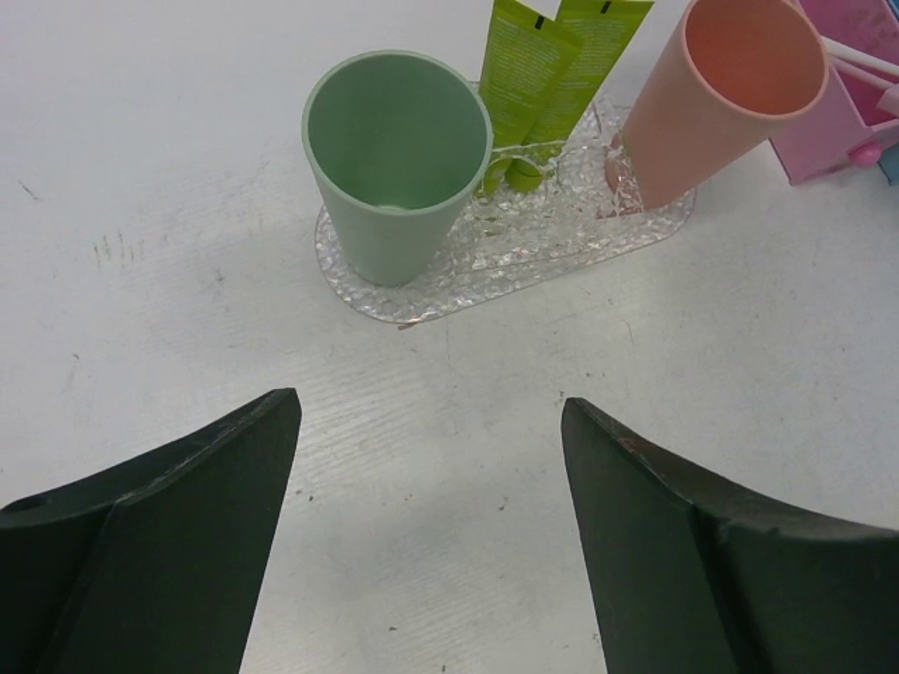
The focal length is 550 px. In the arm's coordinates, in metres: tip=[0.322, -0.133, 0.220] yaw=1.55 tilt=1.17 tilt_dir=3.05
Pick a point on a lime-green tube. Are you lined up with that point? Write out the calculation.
Lime-green tube: pixel (607, 27)
Going straight down, the gripper lands at: (390, 458)
Error right in the image ≈ 0.090 m
Error up in the image ≈ 0.198 m
Image right, in the arm's axes = (cos(yaw), sin(yaw)) = (cos(1.55), sin(1.55)) = (0.021, 1.000)
Image up, in the arm's axes = (-sin(yaw), cos(yaw)) = (-1.000, 0.021)
Move = error right × image right + error up × image up = 0.090 × (0.021, 1.000) + 0.198 × (-1.000, 0.021) = (-0.196, 0.094) m
Goal = tip + move = (0.322, -0.133) + (-0.196, 0.094) = (0.126, -0.039) m
Length of the move = √((-0.196)² + 0.094²) = 0.217 m
Lined up (within 0.02 m)? 0.217 ≥ 0.02, so no
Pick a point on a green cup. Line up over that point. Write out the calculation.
Green cup: pixel (398, 134)
Going straight down, the gripper lands at: (390, 458)
Error right in the image ≈ -0.007 m
Error up in the image ≈ 0.173 m
Image right, in the arm's axes = (cos(yaw), sin(yaw)) = (cos(1.55), sin(1.55)) = (0.021, 1.000)
Image up, in the arm's axes = (-sin(yaw), cos(yaw)) = (-1.000, 0.021)
Move = error right × image right + error up × image up = -0.007 × (0.021, 1.000) + 0.173 × (-1.000, 0.021) = (-0.173, -0.003) m
Goal = tip + move = (0.322, -0.133) + (-0.173, -0.003) = (0.149, -0.136) m
Length of the move = √((-0.173)² + (-0.003)²) = 0.173 m
Already lined up (within 0.02 m)? 0.173 ≥ 0.02, so no
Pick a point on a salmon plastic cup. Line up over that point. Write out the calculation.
Salmon plastic cup: pixel (740, 69)
Going straight down, the gripper lands at: (390, 458)
Error right in the image ≈ 0.204 m
Error up in the image ≈ 0.236 m
Image right, in the arm's axes = (cos(yaw), sin(yaw)) = (cos(1.55), sin(1.55)) = (0.021, 1.000)
Image up, in the arm's axes = (-sin(yaw), cos(yaw)) = (-1.000, 0.021)
Move = error right × image right + error up × image up = 0.204 × (0.021, 1.000) + 0.236 × (-1.000, 0.021) = (-0.232, 0.209) m
Goal = tip + move = (0.322, -0.133) + (-0.232, 0.209) = (0.090, 0.076) m
Length of the move = √((-0.232)² + 0.209²) = 0.312 m
Already lined up (within 0.02 m)? 0.312 ≥ 0.02, so no
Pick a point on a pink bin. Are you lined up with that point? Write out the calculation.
Pink bin: pixel (844, 127)
Going straight down, the gripper lands at: (390, 458)
Error right in the image ≈ 0.306 m
Error up in the image ≈ 0.230 m
Image right, in the arm's axes = (cos(yaw), sin(yaw)) = (cos(1.55), sin(1.55)) = (0.021, 1.000)
Image up, in the arm's axes = (-sin(yaw), cos(yaw)) = (-1.000, 0.021)
Move = error right × image right + error up × image up = 0.306 × (0.021, 1.000) + 0.230 × (-1.000, 0.021) = (-0.224, 0.311) m
Goal = tip + move = (0.322, -0.133) + (-0.224, 0.311) = (0.098, 0.178) m
Length of the move = √((-0.224)² + 0.311²) = 0.383 m
Lined up (within 0.02 m)? 0.383 ≥ 0.02, so no
